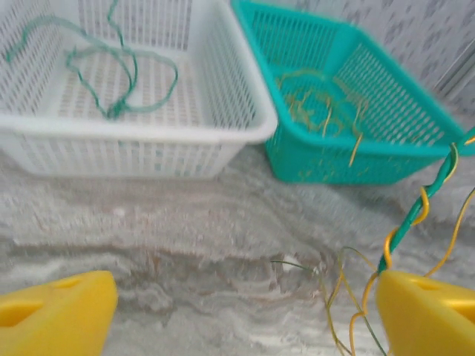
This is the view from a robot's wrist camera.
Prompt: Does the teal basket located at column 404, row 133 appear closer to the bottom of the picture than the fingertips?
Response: No.

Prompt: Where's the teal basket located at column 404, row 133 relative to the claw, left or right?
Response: Right.

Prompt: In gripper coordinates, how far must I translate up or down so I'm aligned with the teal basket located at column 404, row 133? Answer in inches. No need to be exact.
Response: Down by 2in.

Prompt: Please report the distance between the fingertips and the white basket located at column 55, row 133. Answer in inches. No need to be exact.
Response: Approx. 7in.

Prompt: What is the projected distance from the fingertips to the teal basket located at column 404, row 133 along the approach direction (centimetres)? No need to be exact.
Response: Approx. 35cm.

